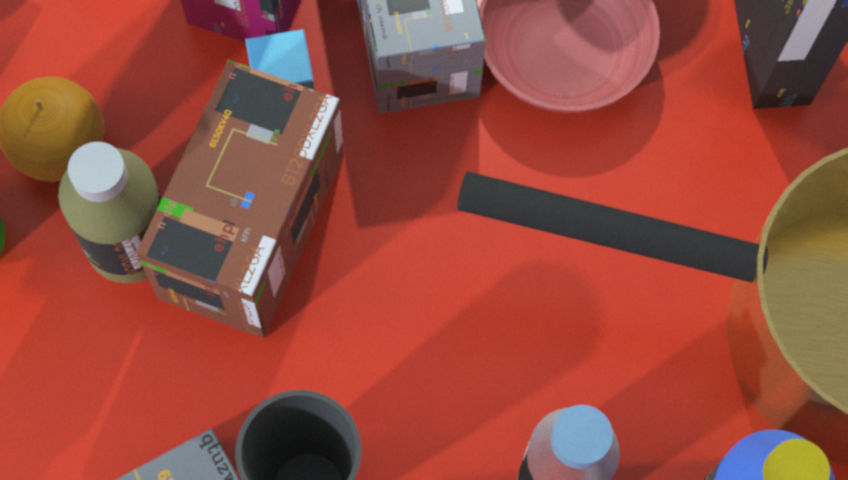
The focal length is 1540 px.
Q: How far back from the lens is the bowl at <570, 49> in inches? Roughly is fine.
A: 39 inches
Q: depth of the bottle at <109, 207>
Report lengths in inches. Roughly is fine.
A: 33 inches
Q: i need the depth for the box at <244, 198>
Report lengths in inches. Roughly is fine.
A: 34 inches
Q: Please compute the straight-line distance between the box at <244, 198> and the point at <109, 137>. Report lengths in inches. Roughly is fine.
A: 6 inches
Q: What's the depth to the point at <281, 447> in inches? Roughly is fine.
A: 34 inches
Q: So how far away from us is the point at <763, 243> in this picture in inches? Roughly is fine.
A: 33 inches
